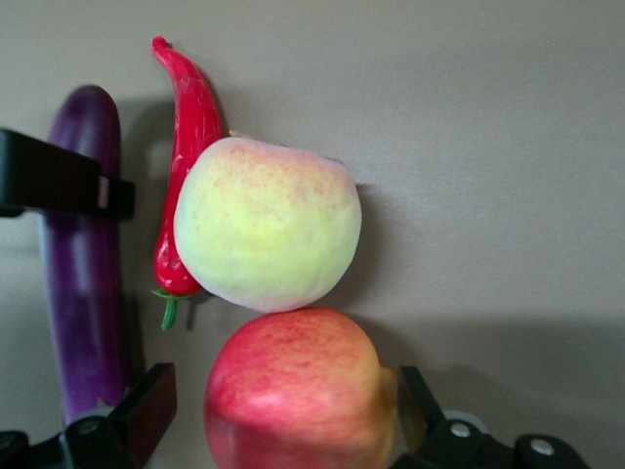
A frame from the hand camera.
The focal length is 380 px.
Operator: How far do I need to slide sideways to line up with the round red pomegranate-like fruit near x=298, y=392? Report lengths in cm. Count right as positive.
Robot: +0.5
